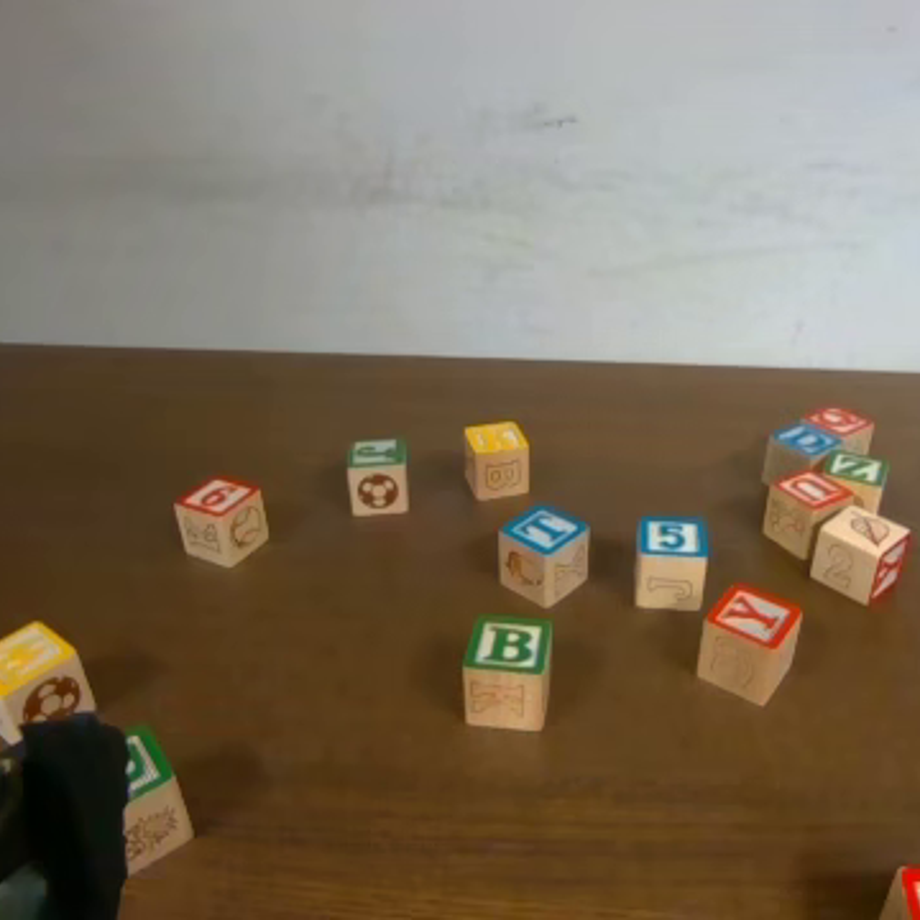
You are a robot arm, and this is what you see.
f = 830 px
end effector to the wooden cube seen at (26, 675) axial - 16 cm
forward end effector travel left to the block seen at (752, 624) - 19 cm
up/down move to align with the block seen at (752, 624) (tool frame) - 13 cm down
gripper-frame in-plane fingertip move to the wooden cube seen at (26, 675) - 18 cm left, then 13 cm down
